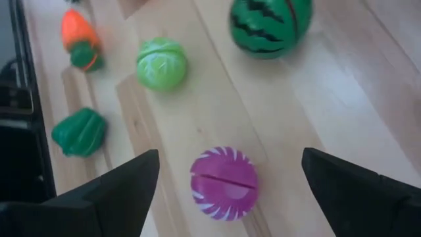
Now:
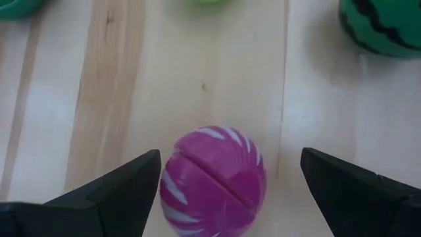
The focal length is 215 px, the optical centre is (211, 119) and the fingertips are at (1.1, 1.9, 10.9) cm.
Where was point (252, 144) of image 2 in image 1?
[229, 149]
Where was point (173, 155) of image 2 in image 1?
[190, 177]
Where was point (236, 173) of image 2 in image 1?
[222, 169]
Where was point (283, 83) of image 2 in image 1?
[241, 101]
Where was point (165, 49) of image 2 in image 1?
[169, 122]
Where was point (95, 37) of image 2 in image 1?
[133, 135]
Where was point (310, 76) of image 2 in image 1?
[254, 86]
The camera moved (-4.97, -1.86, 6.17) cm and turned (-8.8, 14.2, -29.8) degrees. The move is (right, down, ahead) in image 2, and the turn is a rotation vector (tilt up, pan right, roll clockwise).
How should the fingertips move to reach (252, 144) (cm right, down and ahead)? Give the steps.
In image 1: (229, 149)
Lens distortion: small
Without the rotation = (229, 149) rotated by (8.8, -14.2, 29.8) degrees = (169, 109)
Shift in x = 169 - 252 = -83 px
Pixels from centre = 169 - 211 = -42 px
Depth = (focal length * move right - pixels from centre * move ahead) / shift = (215 * (-4.97) - (-42) * 6.17) / (-83) = (-1068.55 - (-259.14)) / (-83) = -809.41 / (-83) = 9.8 cm
Right of the camera = (x - centre x) * depth / focal length = (252 - 211) * 9.8 / 215 = 1.9 cm
Down from the camera = (y - centre y) * depth / focal length = (144 - 119) * 9.8 / 215 = 1.1 cm
From the fingertips = (right, down, depth) - fingertips = (1.9, 1.1, 9.8) - (1.1, 1.9, 10.9) = (0.8, -0.8, -1.1) cm
Is that point where the fingertips would close? maybe
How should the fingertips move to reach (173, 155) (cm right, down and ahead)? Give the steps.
In image 1: (190, 177)
Lens distortion: small
Without the rotation = (190, 177) rotated by (8.8, -14.2, 29.8) degrees = (118, 114)
Shift in x = 118 - 173 = -55 px
Pixels from centre = 118 - 211 = -93 px
Depth = (focal length * move right - pixels from centre * move ahead) / shift = (215 * (-4.97) - (-93) * 6.17) / (-55) = (-1068.55 - (-573.81)) / (-55) = -494.74 / (-55) = 9.0 cm
Right of the camera = (x - centre x) * depth / focal length = (173 - 211) * 9.0 / 215 = -1.6 cm
Down from the camera = (y - centre y) * depth / focal length = (155 - 119) * 9.0 / 215 = 1.5 cm
From the fingertips = (right, down, depth) - fingertips = (-1.6, 1.5, 9.0) - (1.1, 1.9, 10.9) = (-2.7, -0.4, -1.9) cm
Is that point where the fingertips would close? maybe
